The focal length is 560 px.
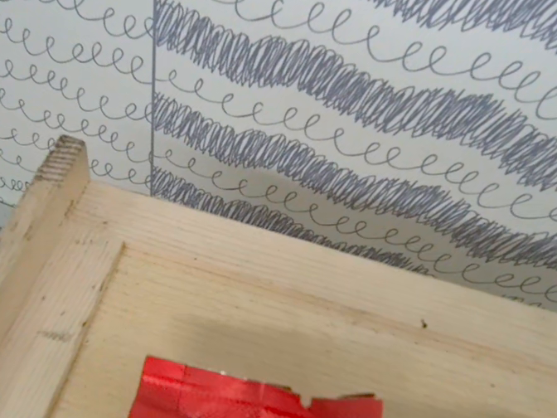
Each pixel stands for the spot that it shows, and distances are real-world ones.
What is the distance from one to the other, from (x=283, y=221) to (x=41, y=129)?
0.582ft

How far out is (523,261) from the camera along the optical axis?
13.26 inches

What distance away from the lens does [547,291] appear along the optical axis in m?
0.347

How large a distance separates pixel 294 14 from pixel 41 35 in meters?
0.154

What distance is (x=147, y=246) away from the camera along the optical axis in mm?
162

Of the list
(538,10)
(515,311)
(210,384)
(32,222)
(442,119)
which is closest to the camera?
(210,384)

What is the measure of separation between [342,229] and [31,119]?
22.0 centimetres

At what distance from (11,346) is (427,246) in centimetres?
26.7

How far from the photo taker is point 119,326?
0.477ft

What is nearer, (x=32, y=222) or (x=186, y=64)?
(x=32, y=222)

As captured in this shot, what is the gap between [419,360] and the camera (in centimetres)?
15.9

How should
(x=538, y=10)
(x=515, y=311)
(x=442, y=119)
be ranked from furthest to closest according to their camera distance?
(x=442, y=119) → (x=538, y=10) → (x=515, y=311)

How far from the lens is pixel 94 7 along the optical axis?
0.301 meters

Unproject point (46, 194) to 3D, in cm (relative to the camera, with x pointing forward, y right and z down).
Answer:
(14.7, -6.5, -0.4)

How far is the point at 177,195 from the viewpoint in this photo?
0.379 m

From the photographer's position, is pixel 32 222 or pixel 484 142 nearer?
pixel 32 222

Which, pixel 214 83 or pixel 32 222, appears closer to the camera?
pixel 32 222

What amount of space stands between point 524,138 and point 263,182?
0.140m

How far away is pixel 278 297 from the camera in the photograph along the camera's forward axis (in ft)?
0.533

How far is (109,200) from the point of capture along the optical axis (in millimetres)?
169

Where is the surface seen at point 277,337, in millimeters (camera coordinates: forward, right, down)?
(155, -1, 34)

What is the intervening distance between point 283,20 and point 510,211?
0.499ft

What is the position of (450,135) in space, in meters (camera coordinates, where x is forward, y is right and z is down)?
(0.297, 0.082, -0.032)
